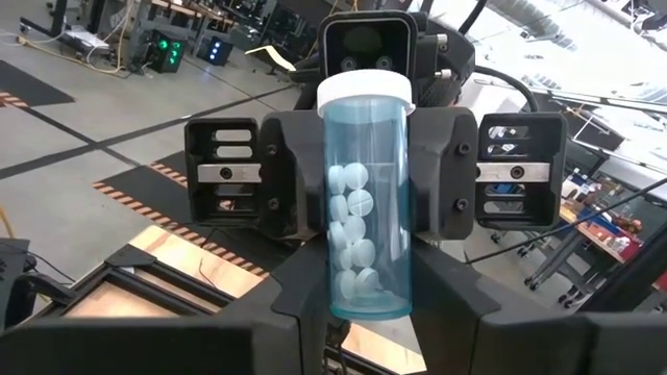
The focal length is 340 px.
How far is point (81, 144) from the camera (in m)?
2.276
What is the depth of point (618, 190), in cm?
428.0
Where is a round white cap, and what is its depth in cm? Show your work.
Pixel: (367, 82)
Endpoints: (317, 93), (410, 91)
Size in pixels = √((410 − 317)² + (93 − 91)²) = 93 px
Physical size ≈ 2.6 cm
Distance from the camera = focal length × physical size ÷ size in pixels = 340 × 2.6 ÷ 93 = 9.5 cm
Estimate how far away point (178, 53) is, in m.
4.466
